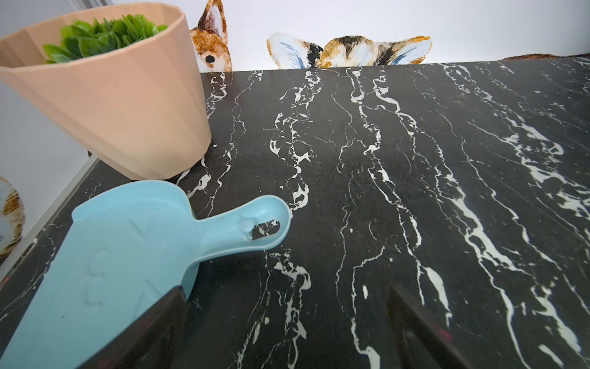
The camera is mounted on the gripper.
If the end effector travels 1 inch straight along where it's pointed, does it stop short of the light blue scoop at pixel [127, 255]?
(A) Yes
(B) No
(A)
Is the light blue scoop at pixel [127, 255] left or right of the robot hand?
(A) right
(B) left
(B)
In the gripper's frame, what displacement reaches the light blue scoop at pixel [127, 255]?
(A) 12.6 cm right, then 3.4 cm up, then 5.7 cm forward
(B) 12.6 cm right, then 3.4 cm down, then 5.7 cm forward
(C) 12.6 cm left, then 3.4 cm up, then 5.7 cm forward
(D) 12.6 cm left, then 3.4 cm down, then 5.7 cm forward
(D)
